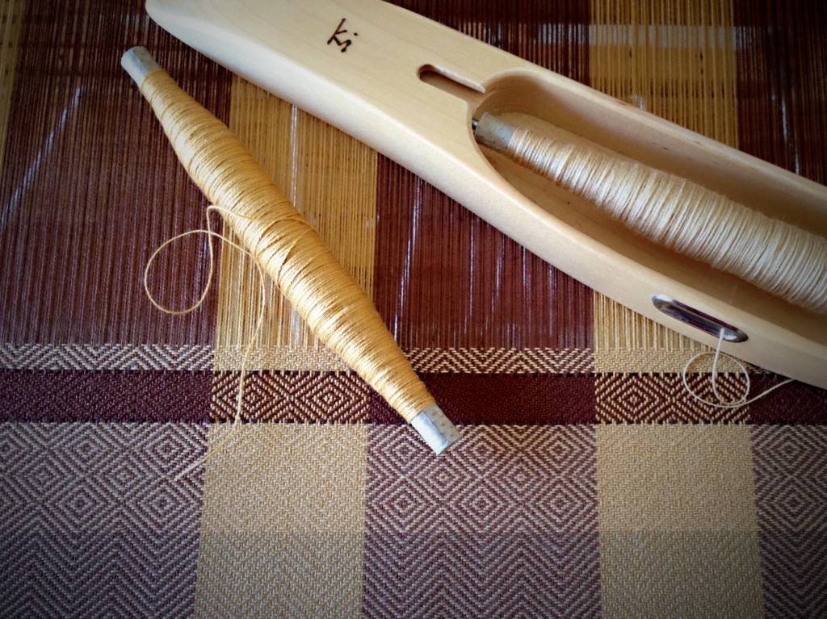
What is the real-world size of the wooden bobbin at (290, 248) at its longest?
[A] 2.6 inches
[B] 5.0 inches
Answer: [B] 5.0 inches
How far away from the viewer does the wooden bobbin at (290, 248) sit?
[A] 8.1 inches
[B] 15.4 inches
[C] 2.2 inches
[D] 4.2 inches
Answer: [A] 8.1 inches
Hey, how wide's the wooden bobbin at (290, 248)?
Answer: 0.6 inches.
